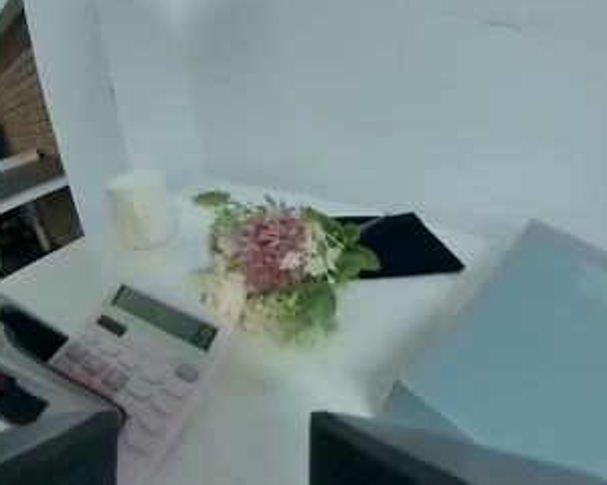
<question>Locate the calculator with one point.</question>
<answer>(138,348)</answer>
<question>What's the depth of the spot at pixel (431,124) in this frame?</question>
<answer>46.4 cm</answer>
